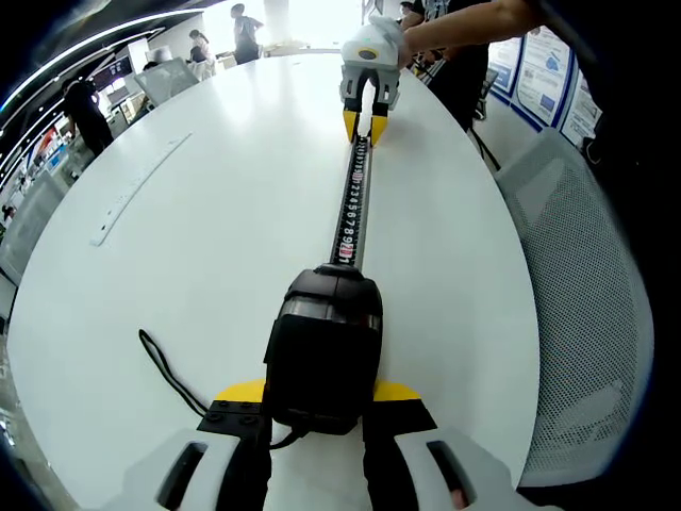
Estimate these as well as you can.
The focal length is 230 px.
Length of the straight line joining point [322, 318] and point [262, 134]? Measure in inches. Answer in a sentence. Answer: The actual distance between point [322, 318] and point [262, 134] is close to 13.8 inches.
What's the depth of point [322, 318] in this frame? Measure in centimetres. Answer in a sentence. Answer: In camera coordinates, point [322, 318] has a depth of 8.0 centimetres.
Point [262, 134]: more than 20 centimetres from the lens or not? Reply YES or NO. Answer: YES
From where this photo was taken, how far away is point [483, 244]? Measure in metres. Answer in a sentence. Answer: The estimated depth of point [483, 244] from the camera is 0.201 metres.
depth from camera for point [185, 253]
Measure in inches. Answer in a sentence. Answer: The estimated depth of point [185, 253] from the camera is 7.9 inches.
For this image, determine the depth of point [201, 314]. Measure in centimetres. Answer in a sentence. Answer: The distance between the lens and point [201, 314] is 17.0 centimetres.
